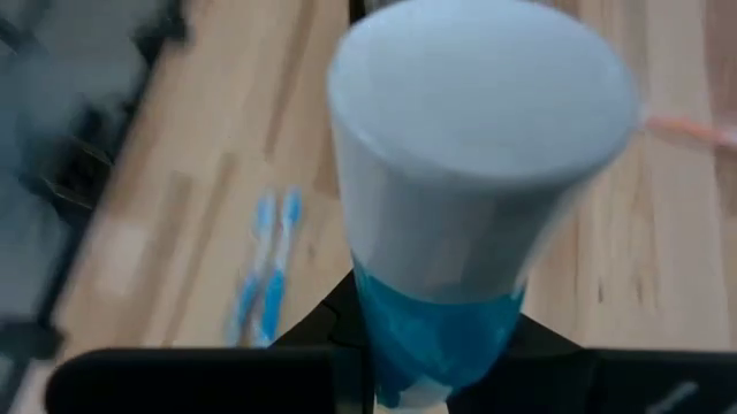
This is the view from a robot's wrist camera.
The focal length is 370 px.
### What's the camera's distance to the toothpaste tube at pixel column 461, row 219, in mm? Number only.
46

### How far does pixel column 164, row 51 lie from the point of view of this shot, in mm? Number only.
375

### How far is pixel column 278, row 227 from where the picture was taken, in mm? Number only.
298

### Could you tell me how far apart the toothpaste tube at pixel column 461, row 219 and pixel column 659, row 303 really are, in mm? Number only.
295

